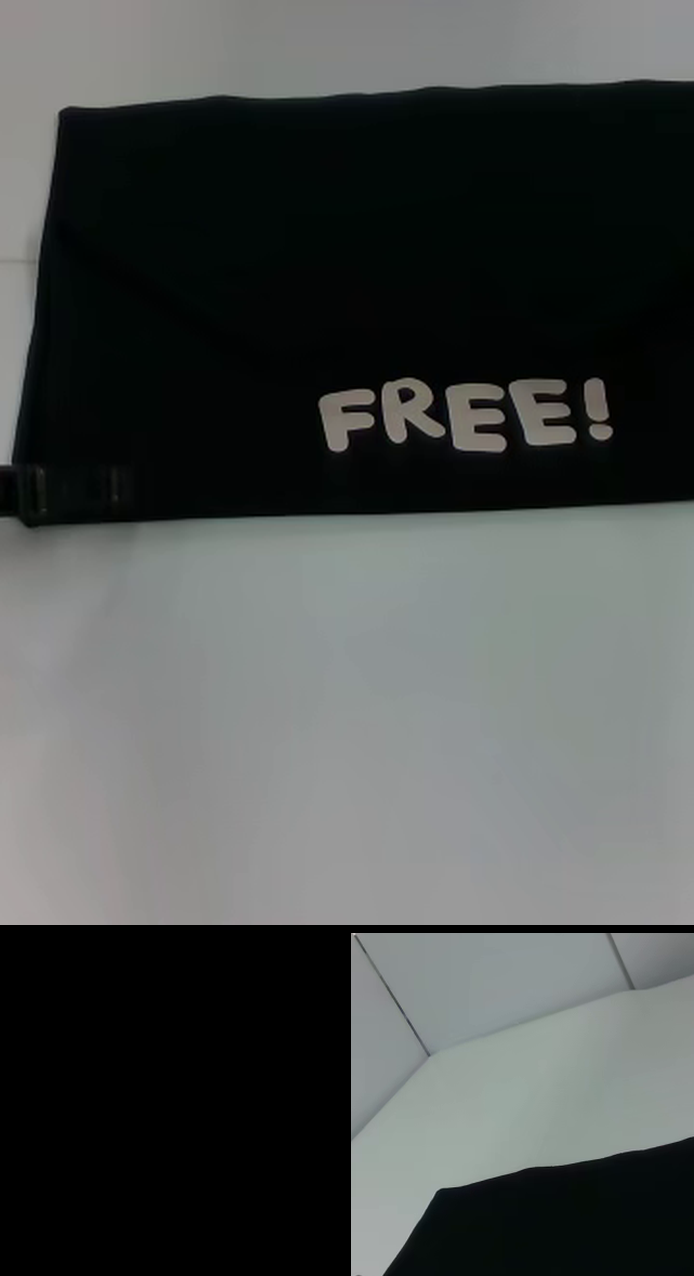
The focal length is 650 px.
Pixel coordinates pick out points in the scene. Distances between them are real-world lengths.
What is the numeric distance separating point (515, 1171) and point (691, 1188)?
21.2 cm

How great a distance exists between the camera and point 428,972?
41.44 inches

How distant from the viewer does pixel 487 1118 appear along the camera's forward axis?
2.696 ft

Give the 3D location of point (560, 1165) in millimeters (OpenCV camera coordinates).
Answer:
(37, 59, 638)

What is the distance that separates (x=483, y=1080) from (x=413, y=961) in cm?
25.7

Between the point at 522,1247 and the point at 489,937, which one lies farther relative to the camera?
the point at 489,937

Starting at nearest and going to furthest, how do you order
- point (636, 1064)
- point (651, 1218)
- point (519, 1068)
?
1. point (651, 1218)
2. point (636, 1064)
3. point (519, 1068)

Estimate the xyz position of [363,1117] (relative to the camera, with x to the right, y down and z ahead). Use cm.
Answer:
(-25.7, 2.1, 104.9)

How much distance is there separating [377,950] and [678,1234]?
0.767m

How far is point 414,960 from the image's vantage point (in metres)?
1.050

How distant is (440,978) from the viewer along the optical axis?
3.451 ft

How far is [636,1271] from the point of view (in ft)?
1.528

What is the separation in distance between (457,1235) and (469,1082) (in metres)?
0.378

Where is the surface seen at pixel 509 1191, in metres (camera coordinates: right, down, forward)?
(-0.013, 0.084, 0.634)

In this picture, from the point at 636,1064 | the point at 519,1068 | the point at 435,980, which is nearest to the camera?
the point at 636,1064

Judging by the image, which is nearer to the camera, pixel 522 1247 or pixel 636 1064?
pixel 522 1247

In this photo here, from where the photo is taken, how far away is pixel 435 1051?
3.811 feet

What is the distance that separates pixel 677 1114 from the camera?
615mm

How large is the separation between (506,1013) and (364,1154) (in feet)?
1.035

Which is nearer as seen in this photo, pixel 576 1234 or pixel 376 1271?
pixel 576 1234

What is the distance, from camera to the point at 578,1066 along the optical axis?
81.1 cm

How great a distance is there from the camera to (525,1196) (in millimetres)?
612

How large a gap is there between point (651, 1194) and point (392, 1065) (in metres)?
0.674
